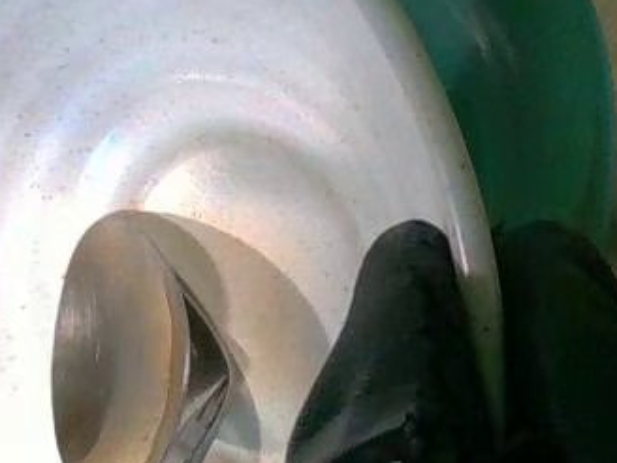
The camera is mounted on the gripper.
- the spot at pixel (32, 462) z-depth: 18 centimetres
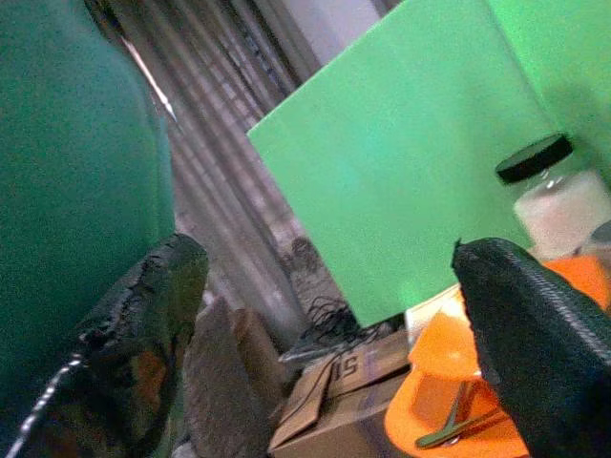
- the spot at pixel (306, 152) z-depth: 76 centimetres
